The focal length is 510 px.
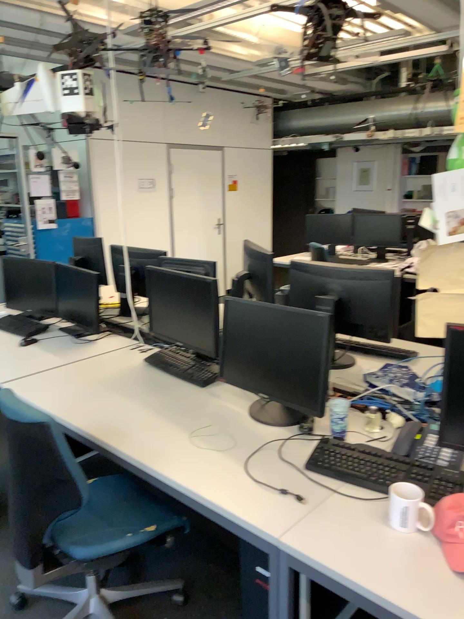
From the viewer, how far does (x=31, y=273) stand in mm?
3441

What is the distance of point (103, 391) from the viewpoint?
2.24m

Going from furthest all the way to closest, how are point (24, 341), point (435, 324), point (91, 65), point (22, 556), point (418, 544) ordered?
1. point (24, 341)
2. point (91, 65)
3. point (22, 556)
4. point (435, 324)
5. point (418, 544)

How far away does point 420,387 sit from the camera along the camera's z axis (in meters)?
2.15

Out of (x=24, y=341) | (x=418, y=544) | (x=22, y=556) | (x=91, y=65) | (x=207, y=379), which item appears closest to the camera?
(x=418, y=544)

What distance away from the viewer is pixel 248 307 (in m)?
2.02

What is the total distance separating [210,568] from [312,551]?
1144mm

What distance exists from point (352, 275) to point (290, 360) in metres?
0.80

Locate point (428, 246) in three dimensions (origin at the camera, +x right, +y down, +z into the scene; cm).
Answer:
(60, -17, 156)

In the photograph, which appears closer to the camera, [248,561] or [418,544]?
[418,544]

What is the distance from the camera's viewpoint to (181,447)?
1768 mm

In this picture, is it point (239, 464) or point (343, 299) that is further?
point (343, 299)

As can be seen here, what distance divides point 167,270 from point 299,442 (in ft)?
3.46

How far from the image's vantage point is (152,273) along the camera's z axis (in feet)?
8.19

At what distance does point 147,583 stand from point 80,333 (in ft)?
4.96

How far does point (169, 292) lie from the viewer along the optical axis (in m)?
2.43

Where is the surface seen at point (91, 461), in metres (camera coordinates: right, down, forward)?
(-0.72, 0.83, 2.67)

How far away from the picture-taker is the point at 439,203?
1435 mm

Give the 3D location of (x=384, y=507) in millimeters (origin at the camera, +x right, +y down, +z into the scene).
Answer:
(420, 562, 1411)

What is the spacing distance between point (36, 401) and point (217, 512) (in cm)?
104

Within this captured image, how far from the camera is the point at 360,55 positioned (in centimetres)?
169

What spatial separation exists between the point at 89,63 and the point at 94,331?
1493 millimetres

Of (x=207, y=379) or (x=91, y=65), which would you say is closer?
(x=207, y=379)
